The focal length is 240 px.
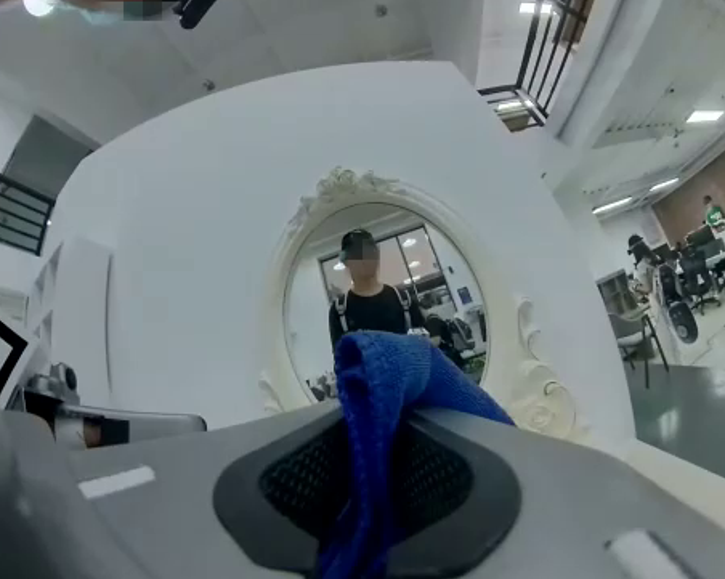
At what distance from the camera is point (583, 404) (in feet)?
1.213

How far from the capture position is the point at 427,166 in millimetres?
583

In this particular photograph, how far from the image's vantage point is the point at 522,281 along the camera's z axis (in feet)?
1.520

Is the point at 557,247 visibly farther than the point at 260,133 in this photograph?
No

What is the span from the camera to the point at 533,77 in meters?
1.992

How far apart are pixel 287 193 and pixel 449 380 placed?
715mm

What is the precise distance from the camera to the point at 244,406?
1.904ft

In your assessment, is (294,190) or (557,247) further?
(294,190)

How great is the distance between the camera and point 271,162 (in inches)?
28.72

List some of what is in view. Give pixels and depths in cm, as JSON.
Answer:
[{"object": "blue cloth", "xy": [379, 422], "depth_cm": 7.7}]

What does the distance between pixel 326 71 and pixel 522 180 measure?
2.949 feet

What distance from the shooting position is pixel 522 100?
229.0 centimetres

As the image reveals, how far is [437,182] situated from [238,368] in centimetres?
71.5

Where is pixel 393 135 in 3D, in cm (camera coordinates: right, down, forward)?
(9.0, -45.2, 63.3)

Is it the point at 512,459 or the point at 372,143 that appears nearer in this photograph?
the point at 512,459

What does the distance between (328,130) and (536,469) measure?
34.56 inches

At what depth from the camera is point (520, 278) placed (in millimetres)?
466

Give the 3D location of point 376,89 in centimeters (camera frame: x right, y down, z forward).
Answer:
(4.3, -70.8, 70.5)
